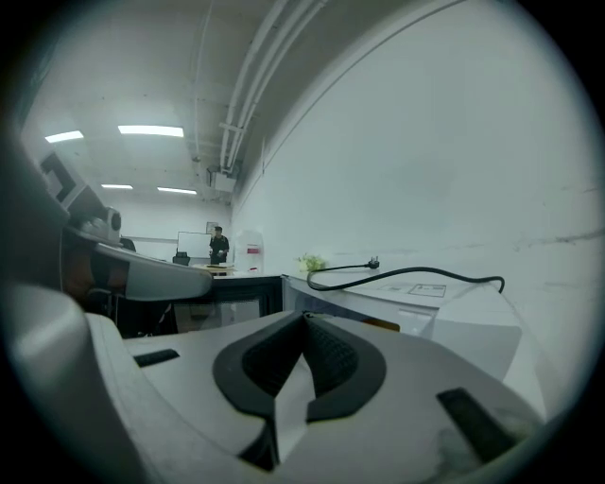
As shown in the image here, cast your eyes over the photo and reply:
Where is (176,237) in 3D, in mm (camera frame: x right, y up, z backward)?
(-4555, 90, -4123)

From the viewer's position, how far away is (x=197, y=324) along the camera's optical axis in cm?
28.2

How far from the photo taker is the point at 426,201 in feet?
1.12

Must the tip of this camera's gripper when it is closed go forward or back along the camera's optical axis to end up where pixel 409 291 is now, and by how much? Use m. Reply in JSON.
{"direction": "forward", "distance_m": 0.065}

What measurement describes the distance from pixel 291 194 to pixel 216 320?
3.117ft

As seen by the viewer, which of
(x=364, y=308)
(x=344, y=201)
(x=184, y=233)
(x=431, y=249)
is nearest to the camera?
(x=364, y=308)

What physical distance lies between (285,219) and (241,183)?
2754 mm

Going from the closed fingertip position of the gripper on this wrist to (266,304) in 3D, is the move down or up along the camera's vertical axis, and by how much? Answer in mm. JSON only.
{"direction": "down", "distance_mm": 126}

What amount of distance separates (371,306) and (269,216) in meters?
1.38

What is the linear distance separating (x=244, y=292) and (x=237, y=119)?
2322 millimetres

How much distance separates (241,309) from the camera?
13.38 inches

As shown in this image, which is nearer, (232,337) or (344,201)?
(232,337)

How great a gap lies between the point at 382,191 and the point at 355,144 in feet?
0.94

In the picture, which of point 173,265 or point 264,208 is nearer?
point 173,265

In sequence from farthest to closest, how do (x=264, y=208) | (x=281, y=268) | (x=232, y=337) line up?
(x=264, y=208)
(x=281, y=268)
(x=232, y=337)

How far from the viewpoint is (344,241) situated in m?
0.62

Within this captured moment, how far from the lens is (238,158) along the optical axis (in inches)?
121.88

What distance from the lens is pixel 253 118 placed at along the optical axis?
2.07 m

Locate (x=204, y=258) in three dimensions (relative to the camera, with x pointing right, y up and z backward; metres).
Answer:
(-3.566, -0.663, -4.542)

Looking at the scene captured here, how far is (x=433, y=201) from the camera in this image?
0.32 meters

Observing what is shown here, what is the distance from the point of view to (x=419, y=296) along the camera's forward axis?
0.489 feet

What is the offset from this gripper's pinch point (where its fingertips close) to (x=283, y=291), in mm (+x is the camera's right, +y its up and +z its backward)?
(-49, -91, -278)

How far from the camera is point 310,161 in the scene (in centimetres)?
86.7

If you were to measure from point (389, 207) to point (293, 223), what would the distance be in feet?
2.23

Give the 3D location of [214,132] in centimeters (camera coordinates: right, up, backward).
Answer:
(-194.9, 235.6, -237.6)

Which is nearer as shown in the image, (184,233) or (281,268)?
(281,268)

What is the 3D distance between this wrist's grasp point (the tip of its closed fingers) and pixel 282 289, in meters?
0.29
